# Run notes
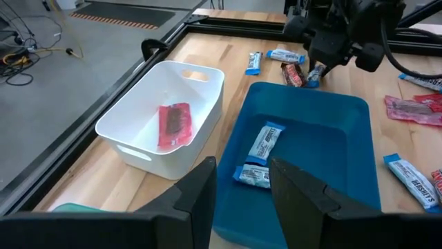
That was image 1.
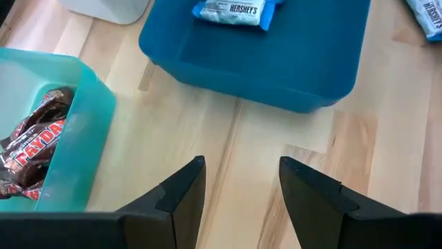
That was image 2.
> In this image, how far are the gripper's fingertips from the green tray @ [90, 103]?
7.0 in
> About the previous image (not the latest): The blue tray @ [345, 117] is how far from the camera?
14.7 in
